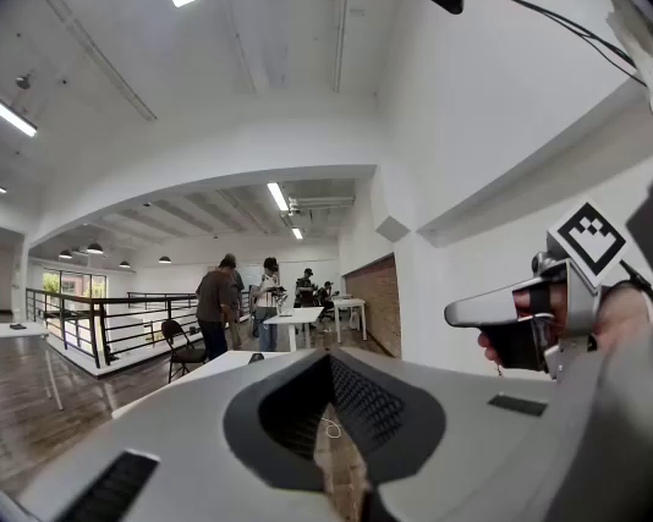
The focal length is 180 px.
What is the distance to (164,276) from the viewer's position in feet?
16.080

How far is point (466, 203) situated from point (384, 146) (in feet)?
3.114

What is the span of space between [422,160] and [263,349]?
8.714ft

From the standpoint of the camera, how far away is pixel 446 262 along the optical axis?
114.7 cm

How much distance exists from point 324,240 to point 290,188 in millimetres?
2521

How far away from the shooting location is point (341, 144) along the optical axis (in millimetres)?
1425

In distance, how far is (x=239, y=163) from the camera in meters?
1.397

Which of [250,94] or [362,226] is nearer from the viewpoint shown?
[250,94]

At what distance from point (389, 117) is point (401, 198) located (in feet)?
2.624

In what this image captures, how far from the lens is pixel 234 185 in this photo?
5.048 feet

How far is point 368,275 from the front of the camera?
3.275 meters

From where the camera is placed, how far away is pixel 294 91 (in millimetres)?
1480

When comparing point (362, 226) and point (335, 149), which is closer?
point (335, 149)

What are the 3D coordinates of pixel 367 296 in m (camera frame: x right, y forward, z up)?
(0.767, 3.385, -0.662)

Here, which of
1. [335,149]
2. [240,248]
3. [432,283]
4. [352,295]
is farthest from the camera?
[240,248]

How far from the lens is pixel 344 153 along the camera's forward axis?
55.74 inches

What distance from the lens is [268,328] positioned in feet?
7.516

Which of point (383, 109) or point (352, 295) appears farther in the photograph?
point (352, 295)

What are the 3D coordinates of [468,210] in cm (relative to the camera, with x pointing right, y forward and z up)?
(82.4, 90.8, 28.6)

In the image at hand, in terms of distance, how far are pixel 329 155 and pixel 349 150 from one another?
0.574 ft

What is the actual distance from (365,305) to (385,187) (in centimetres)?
269.4

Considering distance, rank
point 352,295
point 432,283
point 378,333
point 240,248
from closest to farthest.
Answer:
1. point 432,283
2. point 378,333
3. point 352,295
4. point 240,248

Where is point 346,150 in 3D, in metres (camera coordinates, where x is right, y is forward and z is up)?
(0.178, 1.419, 0.928)
